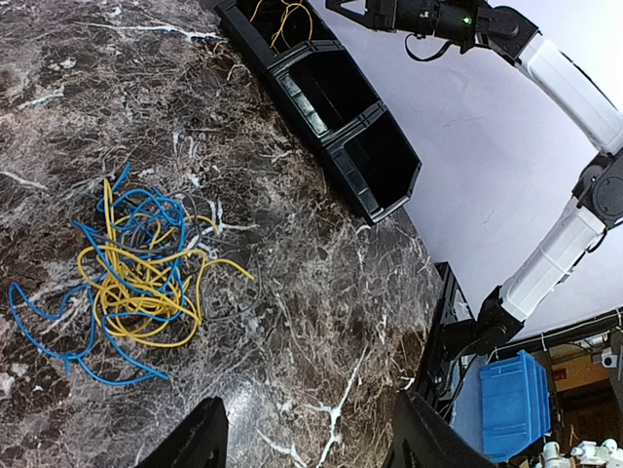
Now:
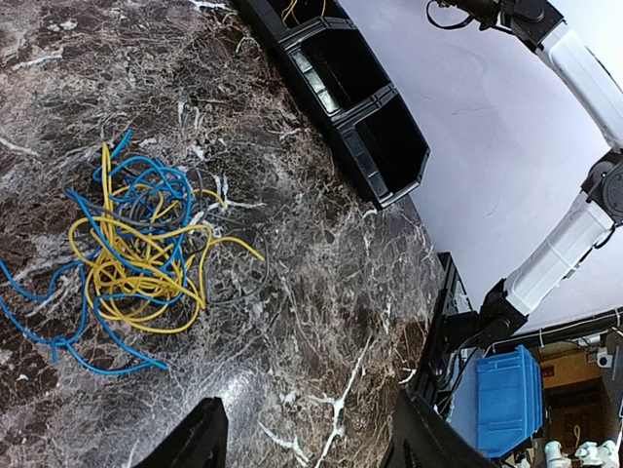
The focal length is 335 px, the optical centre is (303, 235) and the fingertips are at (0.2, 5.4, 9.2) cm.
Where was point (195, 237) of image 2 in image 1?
[191, 259]
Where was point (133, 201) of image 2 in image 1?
[134, 228]
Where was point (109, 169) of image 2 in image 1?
[111, 201]
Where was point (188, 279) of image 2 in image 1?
[186, 298]
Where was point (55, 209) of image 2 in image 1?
[64, 237]
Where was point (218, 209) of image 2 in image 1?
[213, 232]
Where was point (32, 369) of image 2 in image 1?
[46, 380]
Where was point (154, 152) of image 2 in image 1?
[152, 182]
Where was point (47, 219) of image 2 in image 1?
[56, 247]
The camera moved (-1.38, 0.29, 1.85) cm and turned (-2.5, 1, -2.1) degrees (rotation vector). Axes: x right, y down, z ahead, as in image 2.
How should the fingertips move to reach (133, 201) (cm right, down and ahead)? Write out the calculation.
In image 1: (134, 228)
Lens distortion: too large to triangulate
Depth ≈ 20.3 cm
Right of the camera ≈ -11.3 cm
Down from the camera ≈ -2.3 cm
From the fingertips = (right, down, depth) - fingertips = (-11.3, -2.3, 20.3) - (0.2, 5.4, 9.2) = (-11.5, -7.7, 11.1) cm
If I closed now, would that point be between the fingertips? no
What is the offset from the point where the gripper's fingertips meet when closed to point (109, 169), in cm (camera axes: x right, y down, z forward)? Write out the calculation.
In image 1: (111, 201)
Lens distortion: too large to triangulate
Depth ≈ 16.4 cm
Right of the camera ≈ -10.9 cm
Down from the camera ≈ -3.7 cm
From the fingertips = (right, down, depth) - fingertips = (-10.9, -3.7, 16.4) - (0.2, 5.4, 9.2) = (-11.1, -9.1, 7.2) cm
If I closed now, would that point be between the fingertips? no
